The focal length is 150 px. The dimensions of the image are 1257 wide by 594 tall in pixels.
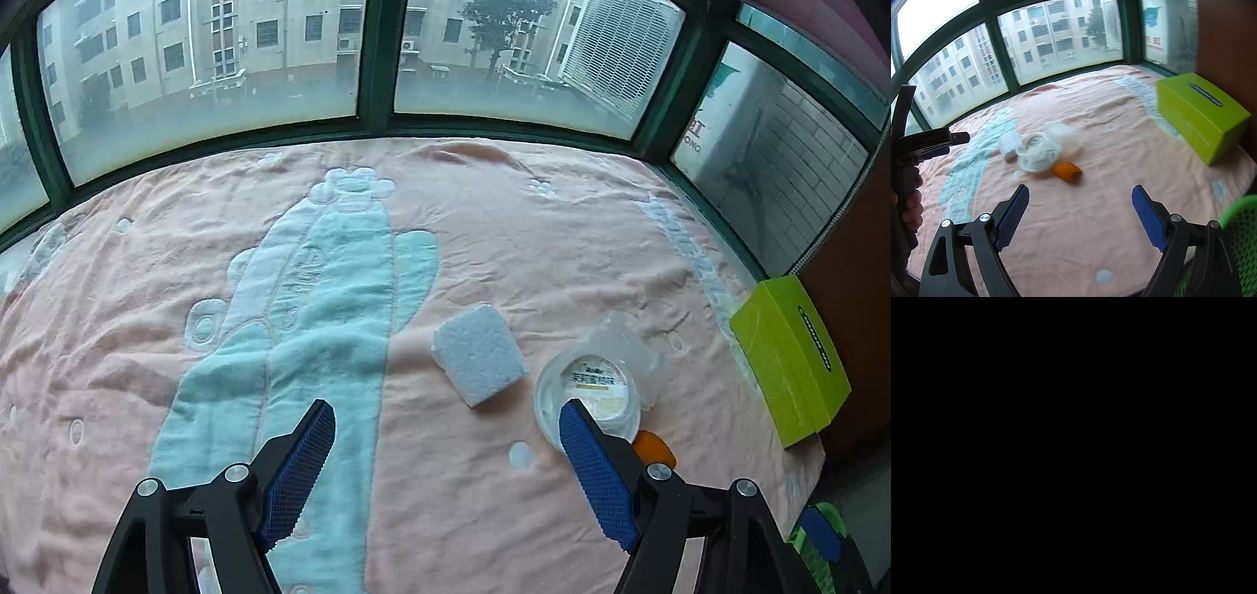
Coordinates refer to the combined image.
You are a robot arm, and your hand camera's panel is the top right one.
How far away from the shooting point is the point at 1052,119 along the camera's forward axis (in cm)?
41.6

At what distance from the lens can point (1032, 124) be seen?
0.421 meters

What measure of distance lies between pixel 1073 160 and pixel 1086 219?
0.399 feet

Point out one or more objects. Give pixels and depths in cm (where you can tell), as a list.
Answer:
- green mesh bin (1249, 245)
- foam block (1008, 145): 33.2 cm

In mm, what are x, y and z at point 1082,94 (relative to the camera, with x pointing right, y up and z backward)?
(26, 182, -489)

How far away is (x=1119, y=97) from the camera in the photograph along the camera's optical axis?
419mm

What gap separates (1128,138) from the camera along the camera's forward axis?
303mm

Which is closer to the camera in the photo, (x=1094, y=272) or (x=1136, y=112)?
(x=1094, y=272)

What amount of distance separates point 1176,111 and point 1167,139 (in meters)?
0.065

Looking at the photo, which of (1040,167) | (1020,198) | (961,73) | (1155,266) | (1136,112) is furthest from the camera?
(961,73)

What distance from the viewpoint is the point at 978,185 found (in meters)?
0.298

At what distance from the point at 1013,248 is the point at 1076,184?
6.11 inches

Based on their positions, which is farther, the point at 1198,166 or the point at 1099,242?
the point at 1198,166

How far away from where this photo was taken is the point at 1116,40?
0.613m

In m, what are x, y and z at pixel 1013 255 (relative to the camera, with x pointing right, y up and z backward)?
(-0.098, -0.168, -0.180)

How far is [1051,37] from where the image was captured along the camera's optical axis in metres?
0.539

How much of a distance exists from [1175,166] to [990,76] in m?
0.771

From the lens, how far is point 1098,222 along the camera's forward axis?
19.9 centimetres
